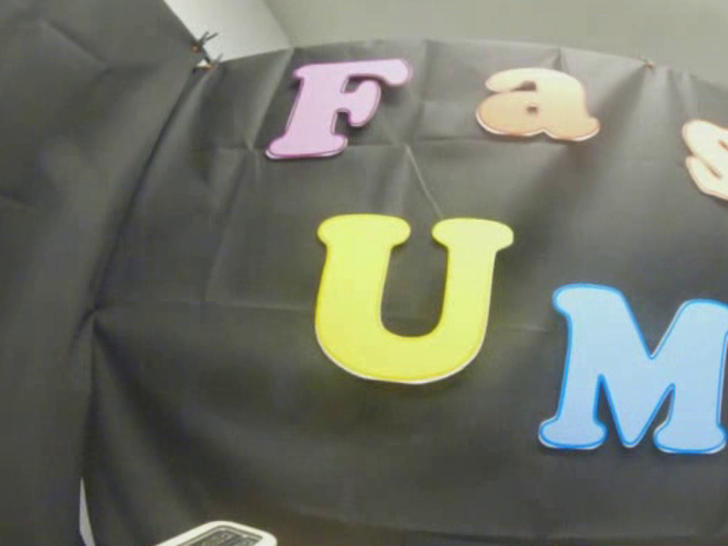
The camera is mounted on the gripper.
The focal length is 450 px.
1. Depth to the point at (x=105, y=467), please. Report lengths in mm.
778
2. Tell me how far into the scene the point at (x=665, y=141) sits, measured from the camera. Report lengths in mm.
734
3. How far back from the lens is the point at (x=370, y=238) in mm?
810
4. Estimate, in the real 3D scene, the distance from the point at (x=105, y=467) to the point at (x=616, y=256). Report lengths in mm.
1156
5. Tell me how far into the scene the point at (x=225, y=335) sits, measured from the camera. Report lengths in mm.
810
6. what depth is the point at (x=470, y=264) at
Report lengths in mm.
743
